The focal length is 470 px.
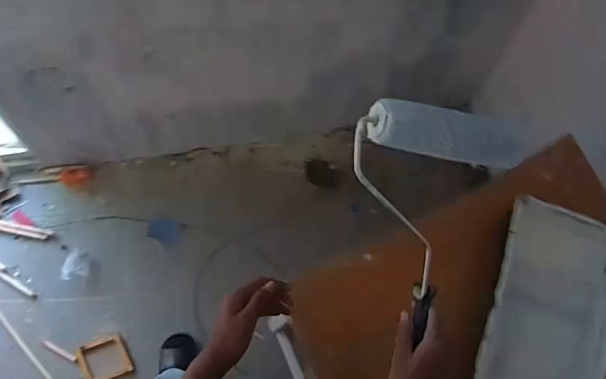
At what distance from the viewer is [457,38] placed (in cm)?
136.5

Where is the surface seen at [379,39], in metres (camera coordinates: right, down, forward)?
(0.237, -0.439, 1.336)

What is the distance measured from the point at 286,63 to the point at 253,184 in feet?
1.638

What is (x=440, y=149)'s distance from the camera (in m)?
0.541

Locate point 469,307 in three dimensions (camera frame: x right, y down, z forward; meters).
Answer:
(0.266, 0.192, 0.695)

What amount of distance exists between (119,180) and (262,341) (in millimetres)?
755

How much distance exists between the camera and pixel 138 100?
1.317 m

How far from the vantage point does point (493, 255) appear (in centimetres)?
73.9

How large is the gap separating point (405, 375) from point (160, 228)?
4.042 feet

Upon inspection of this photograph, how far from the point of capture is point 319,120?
166.6cm

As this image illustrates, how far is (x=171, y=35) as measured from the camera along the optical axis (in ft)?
3.583

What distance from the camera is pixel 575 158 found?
85.5cm

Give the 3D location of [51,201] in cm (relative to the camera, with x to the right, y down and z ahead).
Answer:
(-88.7, 6.7, 150.4)

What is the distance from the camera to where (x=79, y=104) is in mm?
1267

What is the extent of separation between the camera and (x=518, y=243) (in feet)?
2.359
